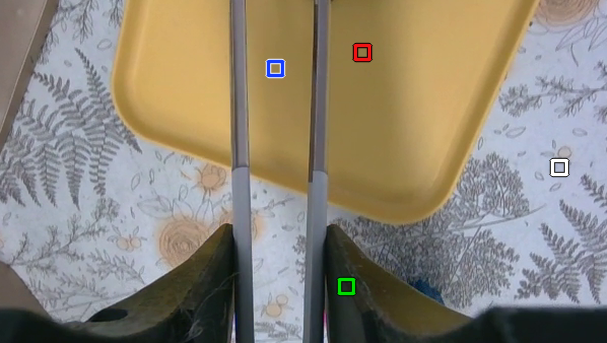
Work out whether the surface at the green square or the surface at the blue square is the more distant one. Looks like the surface at the blue square.
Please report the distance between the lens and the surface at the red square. It's about 0.263 m away.
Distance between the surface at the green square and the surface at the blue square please It's about 0.197 m.
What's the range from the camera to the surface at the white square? 0.273 m or so.
